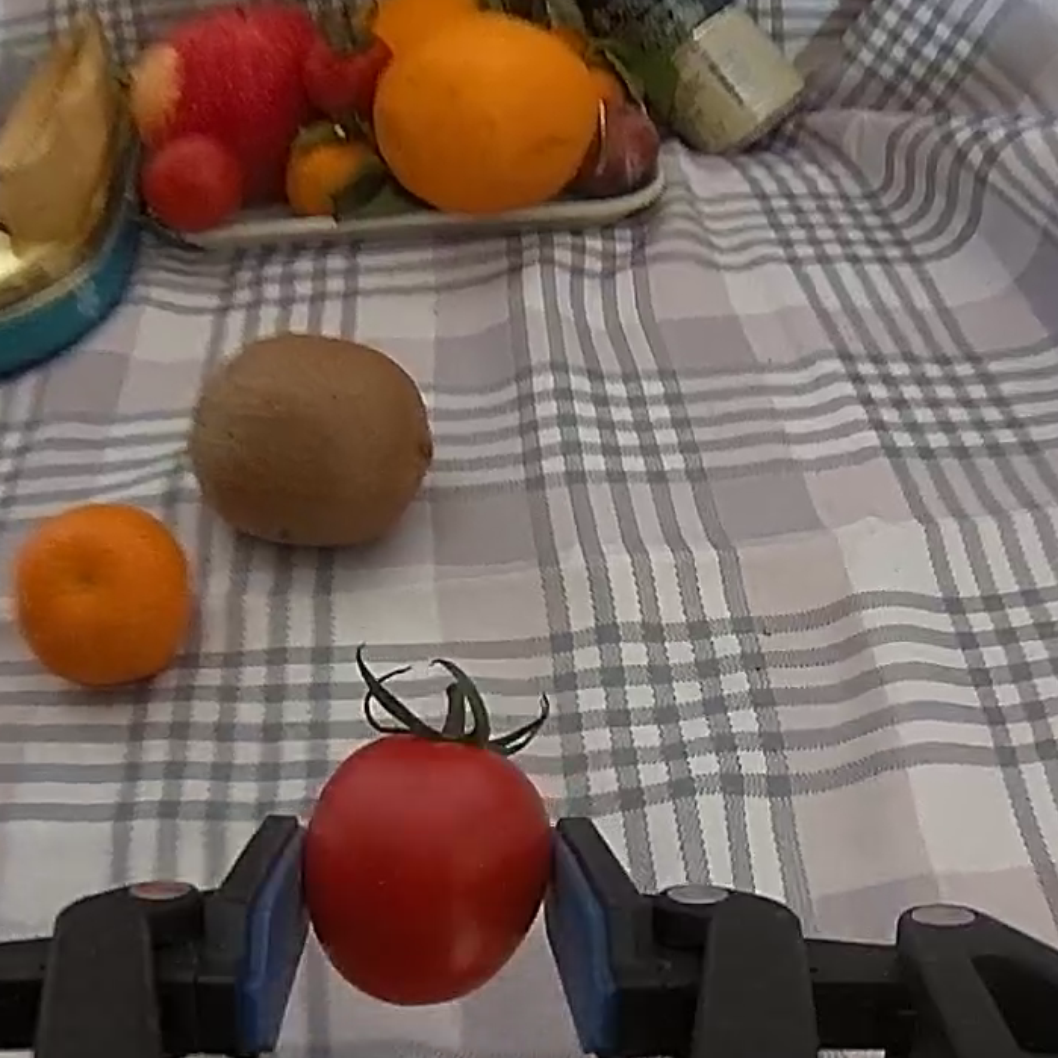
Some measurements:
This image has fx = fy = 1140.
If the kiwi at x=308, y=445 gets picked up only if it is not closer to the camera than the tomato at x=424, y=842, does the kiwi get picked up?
yes
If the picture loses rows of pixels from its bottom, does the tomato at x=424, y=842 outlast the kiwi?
no
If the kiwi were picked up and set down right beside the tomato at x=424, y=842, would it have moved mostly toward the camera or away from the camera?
toward the camera
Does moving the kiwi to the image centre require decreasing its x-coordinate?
no
